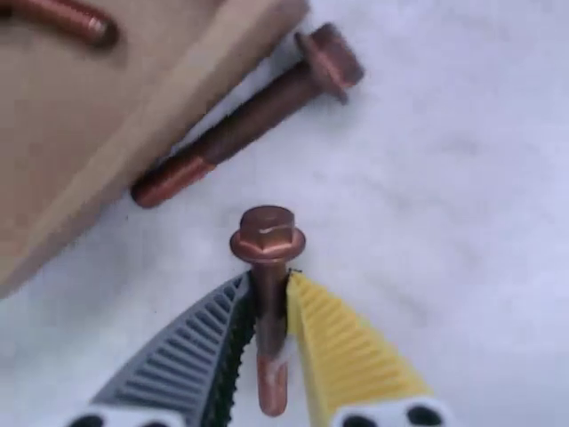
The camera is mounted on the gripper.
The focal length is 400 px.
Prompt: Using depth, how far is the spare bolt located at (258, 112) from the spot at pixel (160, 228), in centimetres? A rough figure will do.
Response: 6 cm

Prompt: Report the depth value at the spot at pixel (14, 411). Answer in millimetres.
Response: 182 mm

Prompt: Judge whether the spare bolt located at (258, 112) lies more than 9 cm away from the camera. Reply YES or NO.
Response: YES

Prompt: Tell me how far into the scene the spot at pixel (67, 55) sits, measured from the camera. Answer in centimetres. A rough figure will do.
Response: 13 cm

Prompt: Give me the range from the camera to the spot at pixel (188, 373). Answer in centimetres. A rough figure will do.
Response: 9 cm

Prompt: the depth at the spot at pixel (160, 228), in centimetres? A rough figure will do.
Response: 14 cm

